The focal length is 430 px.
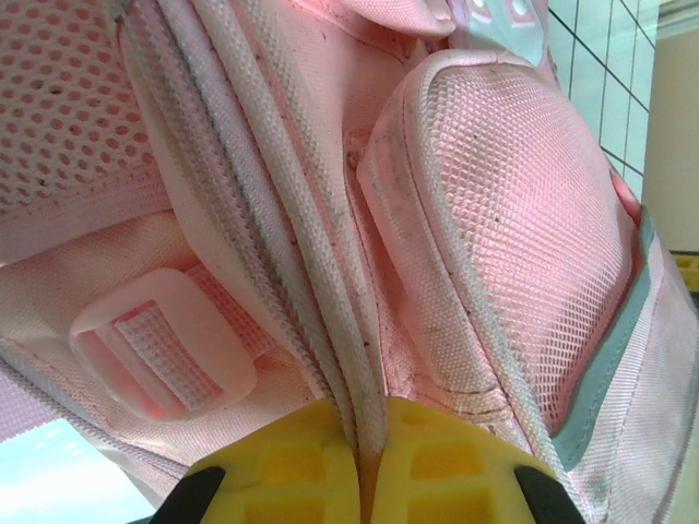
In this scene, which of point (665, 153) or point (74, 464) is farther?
point (665, 153)

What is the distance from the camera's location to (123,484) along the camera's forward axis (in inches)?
7.66

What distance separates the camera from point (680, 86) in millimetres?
706

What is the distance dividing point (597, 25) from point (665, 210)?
0.352 m

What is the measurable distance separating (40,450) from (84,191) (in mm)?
116

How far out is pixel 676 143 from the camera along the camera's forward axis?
70.3cm

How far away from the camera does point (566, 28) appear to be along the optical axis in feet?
1.523

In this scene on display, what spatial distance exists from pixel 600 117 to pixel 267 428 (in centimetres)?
61.5

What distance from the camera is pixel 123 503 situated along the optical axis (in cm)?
19.5

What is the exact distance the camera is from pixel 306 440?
0.238 ft

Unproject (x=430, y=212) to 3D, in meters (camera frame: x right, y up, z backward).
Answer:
(0.026, 0.016, -0.135)

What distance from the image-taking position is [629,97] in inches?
24.17

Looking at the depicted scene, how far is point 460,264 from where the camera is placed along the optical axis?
0.134m

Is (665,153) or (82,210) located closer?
(82,210)

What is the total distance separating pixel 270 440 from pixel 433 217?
0.086 metres

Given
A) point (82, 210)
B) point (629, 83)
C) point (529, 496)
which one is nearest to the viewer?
point (529, 496)

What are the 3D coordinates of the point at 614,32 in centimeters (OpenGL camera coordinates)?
(34.7, 30.2, -55.6)

